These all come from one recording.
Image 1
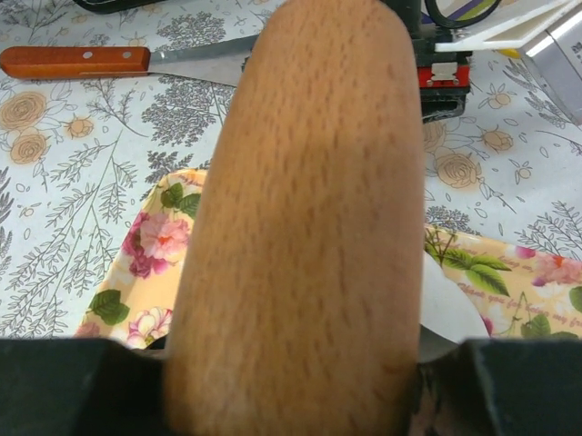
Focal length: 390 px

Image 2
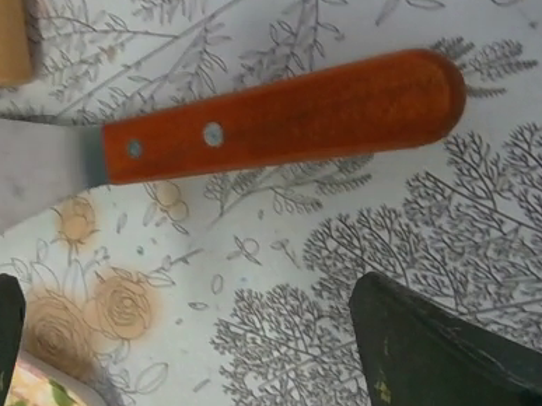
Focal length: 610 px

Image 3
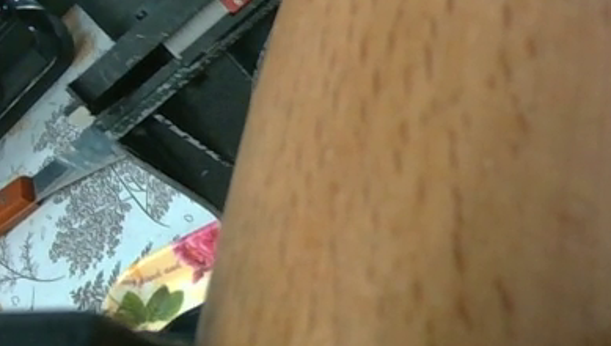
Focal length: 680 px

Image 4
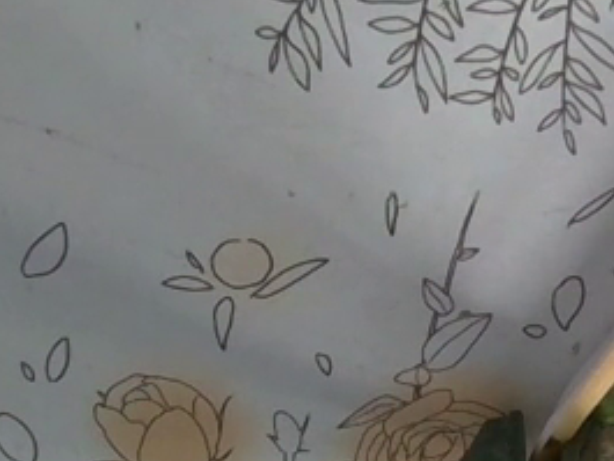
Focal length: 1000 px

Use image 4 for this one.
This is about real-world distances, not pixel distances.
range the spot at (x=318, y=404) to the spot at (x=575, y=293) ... 40 millimetres.
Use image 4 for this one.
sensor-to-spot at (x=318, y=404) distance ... 145 millimetres.
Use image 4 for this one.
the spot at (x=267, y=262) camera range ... 135 millimetres.
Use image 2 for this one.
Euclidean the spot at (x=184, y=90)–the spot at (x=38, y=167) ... 74 millimetres.
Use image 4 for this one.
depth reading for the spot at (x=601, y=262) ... 133 millimetres.
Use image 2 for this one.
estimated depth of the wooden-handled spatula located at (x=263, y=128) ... 183 millimetres.
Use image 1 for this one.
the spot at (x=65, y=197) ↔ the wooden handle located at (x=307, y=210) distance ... 277 millimetres.
